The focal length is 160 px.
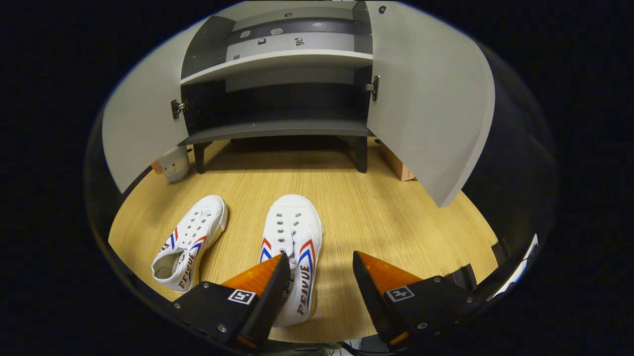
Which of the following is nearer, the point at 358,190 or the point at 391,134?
the point at 391,134

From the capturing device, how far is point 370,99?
277mm

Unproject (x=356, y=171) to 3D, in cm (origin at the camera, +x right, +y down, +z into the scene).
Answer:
(10.2, -3.0, 40.5)

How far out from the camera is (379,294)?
0.221 ft

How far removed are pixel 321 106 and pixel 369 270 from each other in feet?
2.073

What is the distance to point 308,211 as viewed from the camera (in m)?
0.224

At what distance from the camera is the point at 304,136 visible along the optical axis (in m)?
0.602

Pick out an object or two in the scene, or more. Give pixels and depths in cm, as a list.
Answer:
- wooden floor (386, 217): 27.5 cm
- cabinet (277, 89): 50.7 cm

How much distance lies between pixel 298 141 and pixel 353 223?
1.362 ft

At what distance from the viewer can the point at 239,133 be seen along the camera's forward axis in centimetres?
30.2

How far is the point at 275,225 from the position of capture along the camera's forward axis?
199mm

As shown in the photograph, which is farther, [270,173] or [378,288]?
[270,173]

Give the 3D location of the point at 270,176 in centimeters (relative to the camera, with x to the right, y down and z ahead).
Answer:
(-11.8, -1.6, 38.2)

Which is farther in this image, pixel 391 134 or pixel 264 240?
pixel 391 134

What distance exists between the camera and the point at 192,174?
0.386 m

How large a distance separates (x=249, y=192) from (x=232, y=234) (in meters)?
0.123

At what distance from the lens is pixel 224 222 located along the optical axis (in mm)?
234

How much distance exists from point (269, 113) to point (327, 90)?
263 millimetres
